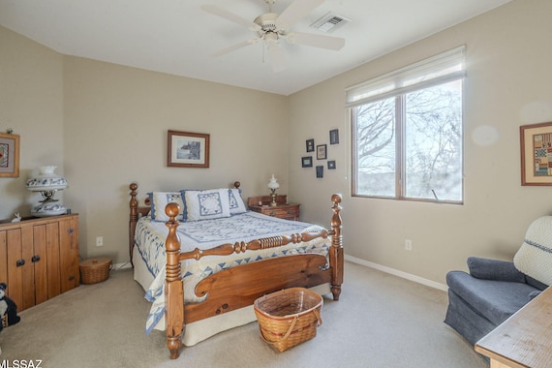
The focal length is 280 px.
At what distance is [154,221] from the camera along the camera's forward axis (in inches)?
126

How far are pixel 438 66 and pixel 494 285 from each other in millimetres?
2100

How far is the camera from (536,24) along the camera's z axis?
2.26 meters

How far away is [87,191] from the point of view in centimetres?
331

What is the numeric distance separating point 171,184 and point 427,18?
3513 millimetres

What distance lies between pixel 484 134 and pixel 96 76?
14.0ft

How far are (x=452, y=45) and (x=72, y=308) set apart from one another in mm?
4376

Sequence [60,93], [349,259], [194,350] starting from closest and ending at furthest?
[194,350] → [60,93] → [349,259]

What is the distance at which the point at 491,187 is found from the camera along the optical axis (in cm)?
255

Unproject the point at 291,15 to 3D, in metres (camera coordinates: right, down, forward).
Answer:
(0.11, -1.16, 1.89)

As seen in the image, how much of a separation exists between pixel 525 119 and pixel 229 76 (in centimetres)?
334

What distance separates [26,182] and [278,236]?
104 inches

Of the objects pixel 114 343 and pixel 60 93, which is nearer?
pixel 114 343

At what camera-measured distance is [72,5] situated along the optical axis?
2.23 meters

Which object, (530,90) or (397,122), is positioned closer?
(530,90)

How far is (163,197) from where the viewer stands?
3.34 meters

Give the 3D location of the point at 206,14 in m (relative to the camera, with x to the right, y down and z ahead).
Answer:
(-0.62, -1.51, 2.40)

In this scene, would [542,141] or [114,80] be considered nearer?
[542,141]

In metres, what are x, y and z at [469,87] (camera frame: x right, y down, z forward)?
(1.83, -0.92, 2.67)

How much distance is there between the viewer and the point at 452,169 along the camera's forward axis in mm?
2865

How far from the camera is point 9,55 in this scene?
2.59 metres

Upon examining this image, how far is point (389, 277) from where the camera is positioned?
3.28 metres

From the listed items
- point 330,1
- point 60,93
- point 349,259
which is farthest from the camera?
point 349,259
